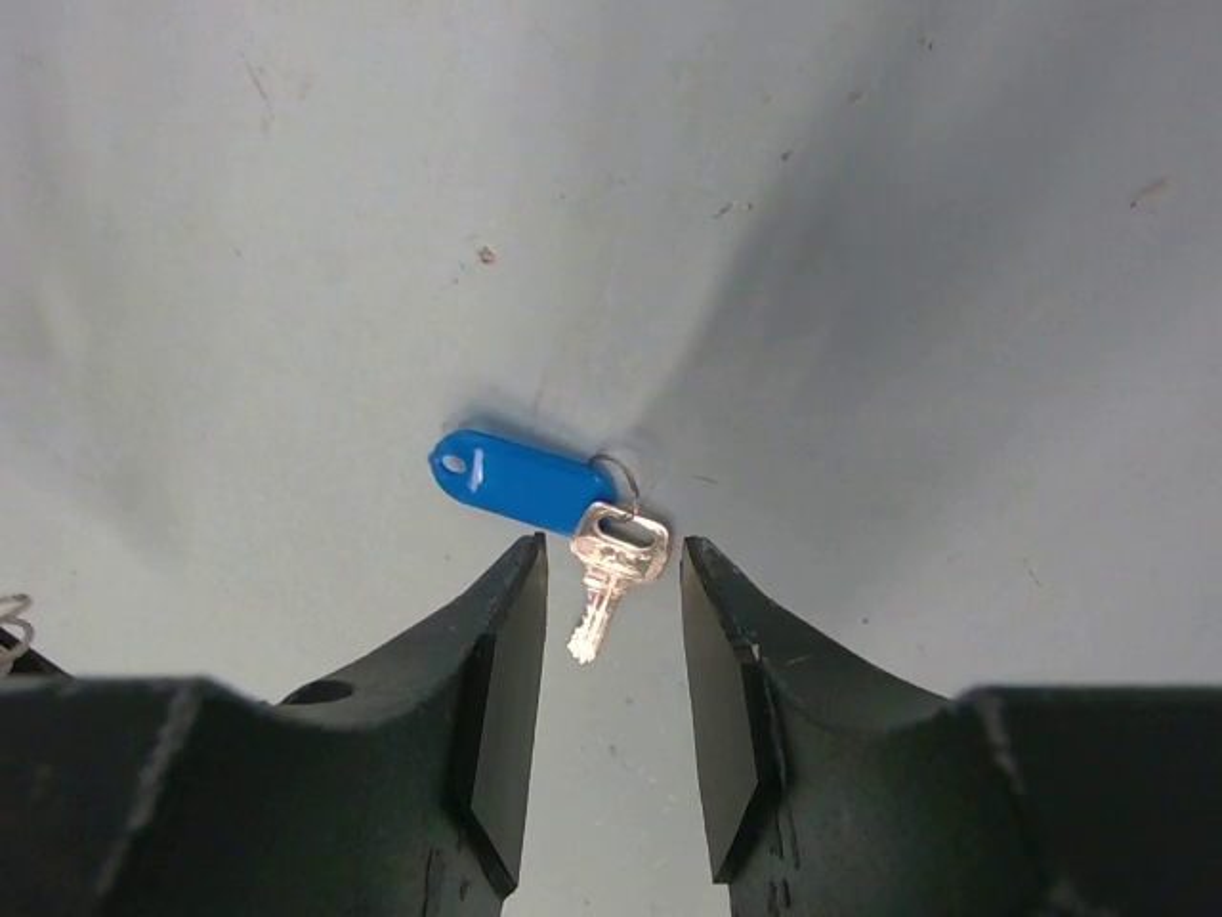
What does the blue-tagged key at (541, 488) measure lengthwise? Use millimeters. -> 43
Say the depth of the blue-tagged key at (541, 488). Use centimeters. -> 18.9
